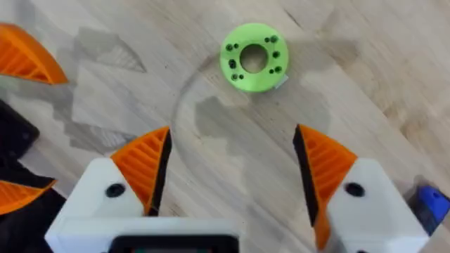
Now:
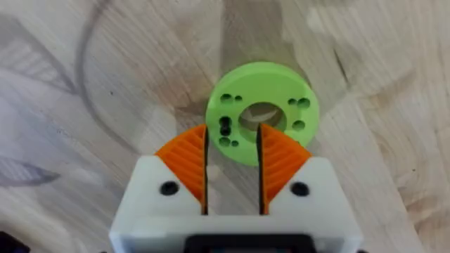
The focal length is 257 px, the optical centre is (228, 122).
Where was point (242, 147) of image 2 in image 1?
[247, 79]
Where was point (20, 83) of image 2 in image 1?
[116, 73]
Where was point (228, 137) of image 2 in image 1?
[236, 72]
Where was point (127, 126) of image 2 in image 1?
[176, 88]
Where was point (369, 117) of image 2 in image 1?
[323, 45]
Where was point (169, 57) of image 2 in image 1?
[195, 36]
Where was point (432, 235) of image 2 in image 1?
[418, 135]
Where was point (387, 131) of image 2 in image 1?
[338, 52]
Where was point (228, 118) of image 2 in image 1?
[233, 60]
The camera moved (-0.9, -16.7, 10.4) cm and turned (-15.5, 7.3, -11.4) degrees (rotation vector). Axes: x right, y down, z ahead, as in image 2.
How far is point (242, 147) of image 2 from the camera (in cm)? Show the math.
In image 1: (247, 79)
Lens distortion: small
Corrected for the turn = (247, 79) rotated by (15.5, -7.3, 11.4) degrees = (231, 5)
Parallax in y = 5 - 147 = -142 px
Pixels from centre = 5 - 122 = -117 px
Depth = (focal length * move down - pixels from centre * move ahead) / parallax = (257 * (-16.7) - (-117) * 10.4) / (-142) = (-4291.9 - (-1216.8)) / (-142) = -3075.1 / (-142) = 21.7 cm
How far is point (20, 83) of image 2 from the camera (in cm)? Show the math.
In image 1: (116, 73)
Lens distortion: small
Corrected for the turn = (116, 73) rotated by (15.5, -7.3, 11.4) degrees = (81, -41)
Parallax in y = -41 - 83 = -124 px
Pixels from centre = -41 - 122 = -163 px
Depth = (focal length * move down - pixels from centre * move ahead) / parallax = (257 * (-16.7) - (-163) * 10.4) / (-124) = (-4291.9 - (-1695.2)) / (-124) = -2596.7 / (-124) = 20.9 cm
